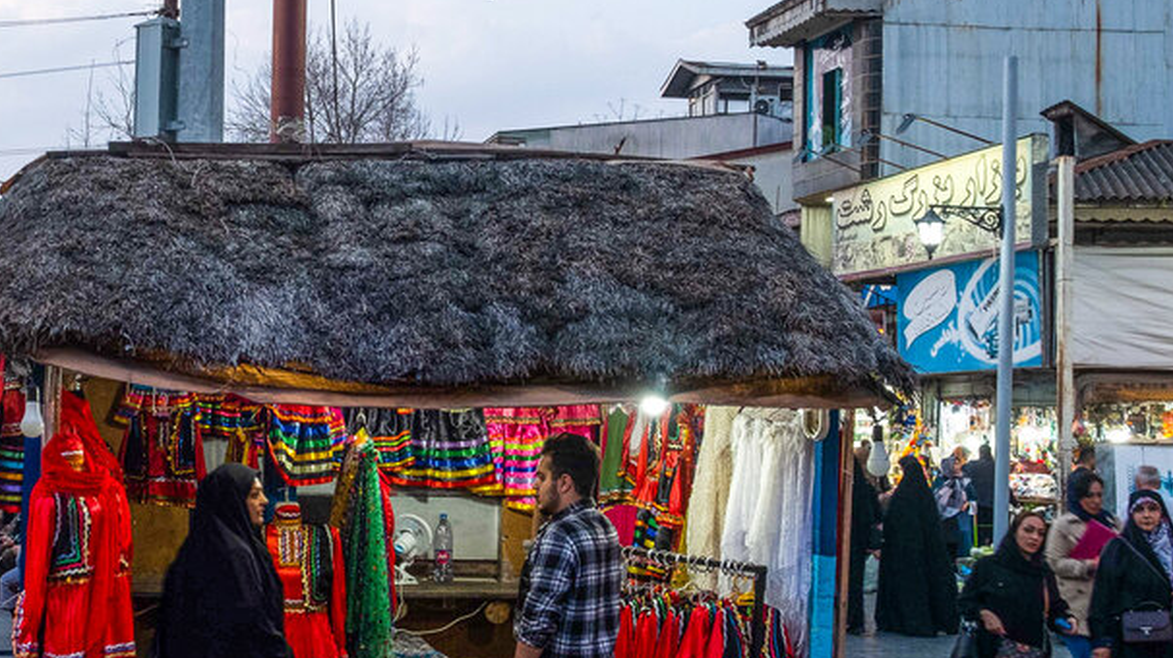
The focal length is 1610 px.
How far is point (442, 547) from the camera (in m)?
8.664
